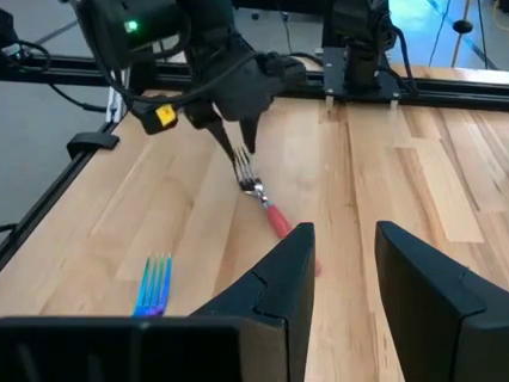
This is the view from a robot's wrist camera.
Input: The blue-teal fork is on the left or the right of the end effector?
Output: left
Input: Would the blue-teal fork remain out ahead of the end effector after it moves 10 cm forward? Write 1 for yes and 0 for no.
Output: 1
